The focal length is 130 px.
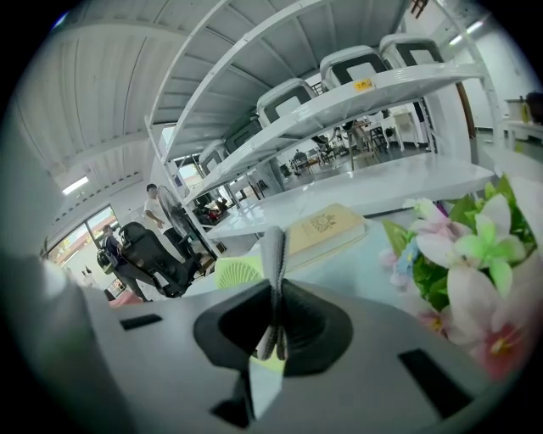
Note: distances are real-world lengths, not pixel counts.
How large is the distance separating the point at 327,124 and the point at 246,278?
3.379ft

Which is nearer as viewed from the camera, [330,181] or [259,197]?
[330,181]

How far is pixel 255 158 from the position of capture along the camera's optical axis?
947mm

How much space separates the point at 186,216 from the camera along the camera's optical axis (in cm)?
159.2

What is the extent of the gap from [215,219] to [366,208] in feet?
14.674

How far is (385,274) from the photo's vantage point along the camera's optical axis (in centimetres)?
16.5

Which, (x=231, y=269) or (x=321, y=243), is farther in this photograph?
(x=321, y=243)

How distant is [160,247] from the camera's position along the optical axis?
2.889 feet

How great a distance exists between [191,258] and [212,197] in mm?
3668

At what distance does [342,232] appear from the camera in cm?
26.0

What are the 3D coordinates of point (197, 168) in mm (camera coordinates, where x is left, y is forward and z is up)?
(3105, 4367, 1846)

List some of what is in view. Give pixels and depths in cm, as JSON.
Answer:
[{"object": "thin grey cloth", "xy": [273, 250], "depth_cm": 10.4}]

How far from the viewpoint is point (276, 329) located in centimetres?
8.6

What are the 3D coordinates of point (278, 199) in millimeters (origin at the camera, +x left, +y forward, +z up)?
(-19, 1048, 130)

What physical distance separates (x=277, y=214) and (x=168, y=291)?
132.0 cm

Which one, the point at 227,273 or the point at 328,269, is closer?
the point at 227,273

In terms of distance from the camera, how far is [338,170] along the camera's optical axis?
112.79 inches

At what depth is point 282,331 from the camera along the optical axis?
0.282ft
